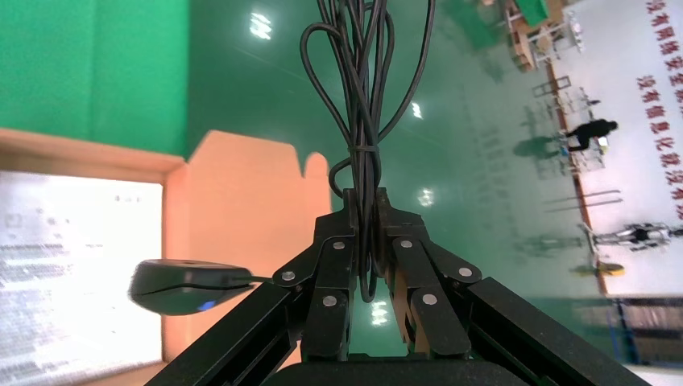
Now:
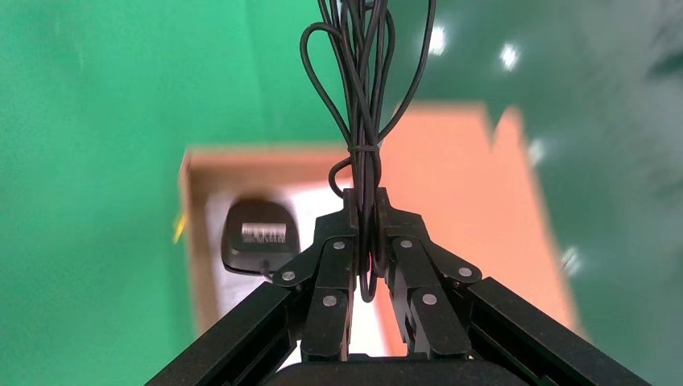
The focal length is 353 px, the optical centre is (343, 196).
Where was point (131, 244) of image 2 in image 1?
out of view
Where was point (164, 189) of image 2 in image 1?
out of view
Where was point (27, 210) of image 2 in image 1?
out of view
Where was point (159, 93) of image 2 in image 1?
out of view
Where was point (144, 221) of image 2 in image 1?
out of view
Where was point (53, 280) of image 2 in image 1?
out of view
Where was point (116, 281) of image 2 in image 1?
out of view
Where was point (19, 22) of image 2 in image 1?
out of view
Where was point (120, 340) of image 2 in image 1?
out of view
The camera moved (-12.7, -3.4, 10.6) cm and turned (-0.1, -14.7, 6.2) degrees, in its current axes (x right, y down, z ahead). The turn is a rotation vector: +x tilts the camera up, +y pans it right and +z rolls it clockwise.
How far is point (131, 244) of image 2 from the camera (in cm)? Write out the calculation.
Match in image 1: out of view, so can't triangulate
Depth ~ 27.4 cm
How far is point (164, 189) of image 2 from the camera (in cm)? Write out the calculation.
Match in image 1: out of view, so can't triangulate
Depth ~ 29.7 cm
